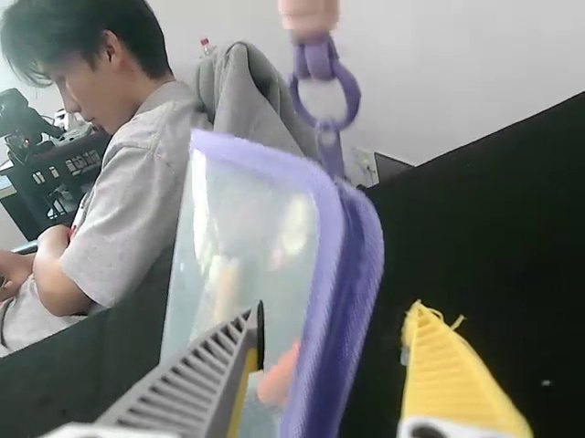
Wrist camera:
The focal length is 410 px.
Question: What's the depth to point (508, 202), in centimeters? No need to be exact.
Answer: 40 cm.

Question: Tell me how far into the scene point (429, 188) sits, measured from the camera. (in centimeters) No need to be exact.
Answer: 46 cm.

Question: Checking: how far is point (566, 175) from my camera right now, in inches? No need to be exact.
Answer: 16 in.

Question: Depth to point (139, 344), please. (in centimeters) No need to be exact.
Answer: 38 cm.

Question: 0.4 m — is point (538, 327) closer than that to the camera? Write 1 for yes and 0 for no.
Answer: 1

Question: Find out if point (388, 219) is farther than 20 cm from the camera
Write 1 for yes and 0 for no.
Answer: 1

